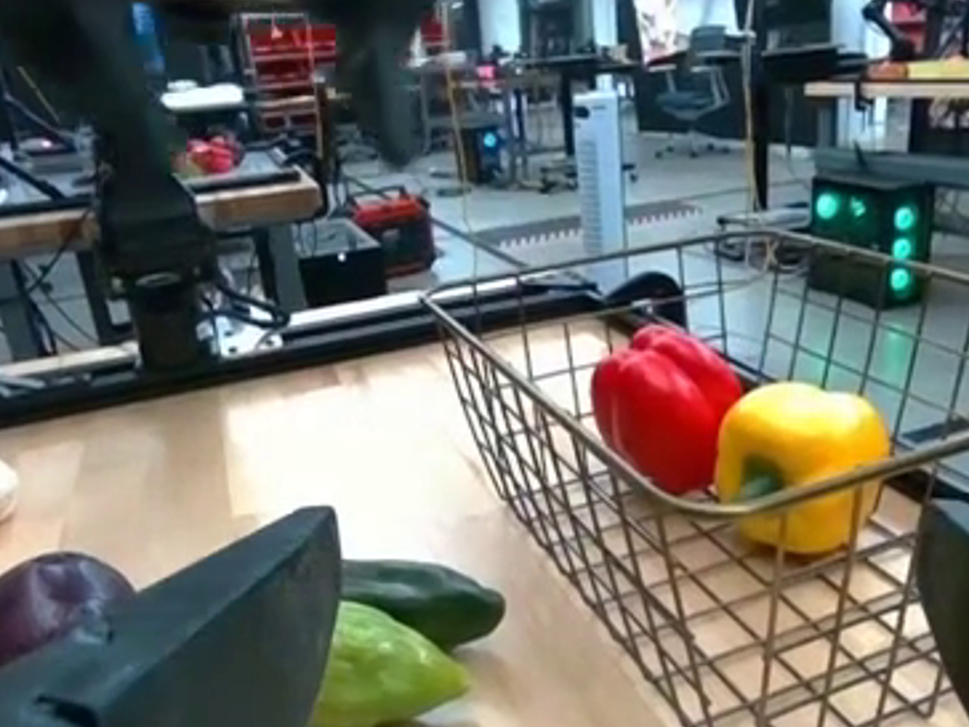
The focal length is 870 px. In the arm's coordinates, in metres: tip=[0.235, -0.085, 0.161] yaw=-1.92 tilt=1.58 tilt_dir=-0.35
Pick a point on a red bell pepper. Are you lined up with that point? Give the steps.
Red bell pepper: at (666, 406)
Where the gripper would land, going straight down: below the image
Offset right in the image ≈ 0.046 m
Offset up in the image ≈ 0.331 m
Image right, in the arm's axes = (cos(yaw), sin(yaw)) = (cos(-1.92), sin(-1.92)) = (-0.342, -0.940)
Image up, in the arm's axes = (-sin(yaw), cos(yaw)) = (0.940, -0.342)
Move = offset right × image right + offset up × image up = 0.046 × (-0.342, -0.940) + 0.331 × (0.940, -0.342) = (0.295, -0.156) m
New position = tip + move = (0.235, -0.085) + (0.295, -0.156) = (0.530, -0.241) m
Length of the move = √(0.295² + (-0.156)²) = 0.334 m
Lined up (within 0.02 m)? 0.334 ≥ 0.02, so no
